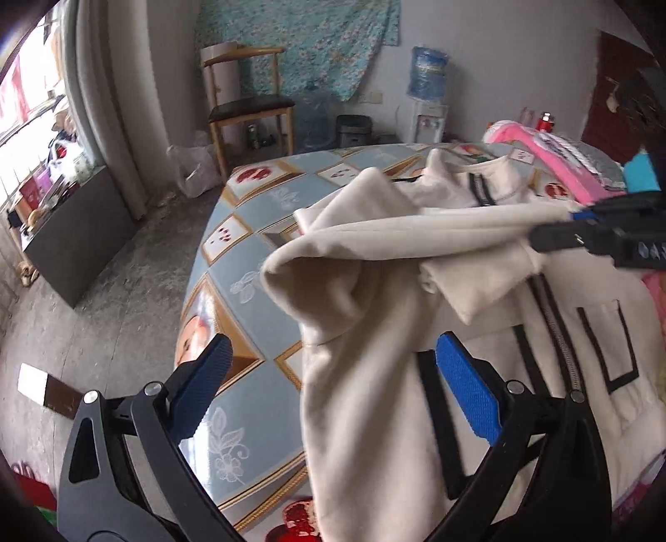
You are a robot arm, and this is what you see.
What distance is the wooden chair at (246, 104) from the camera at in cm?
104.9 cm
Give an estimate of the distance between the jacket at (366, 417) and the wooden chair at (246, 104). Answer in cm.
136.5 cm
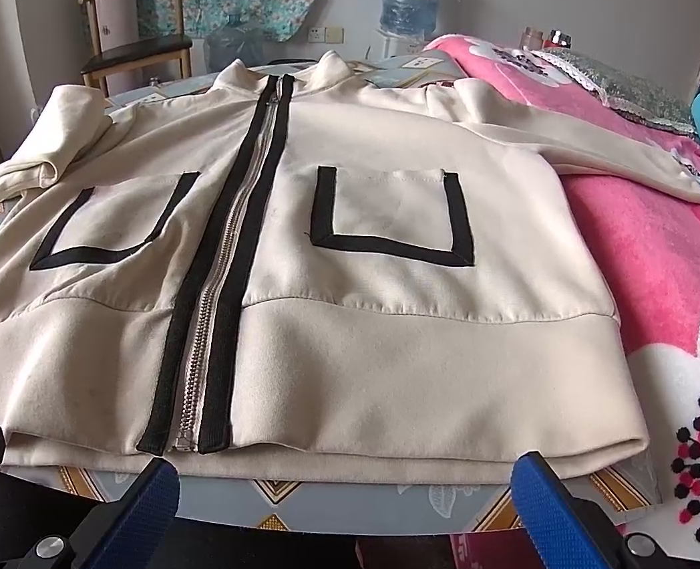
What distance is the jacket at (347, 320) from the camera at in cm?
22.8 cm
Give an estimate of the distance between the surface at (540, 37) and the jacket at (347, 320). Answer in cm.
127.2 cm
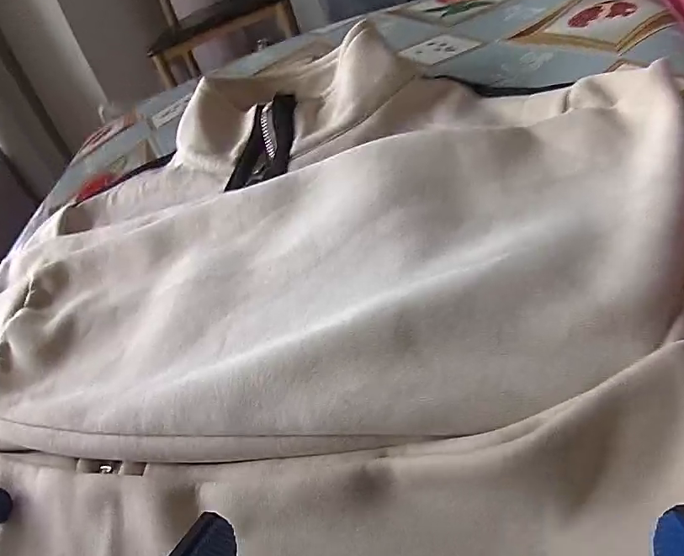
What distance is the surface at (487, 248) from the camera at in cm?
19.0 cm
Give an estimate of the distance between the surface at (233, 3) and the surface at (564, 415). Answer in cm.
158.7 cm
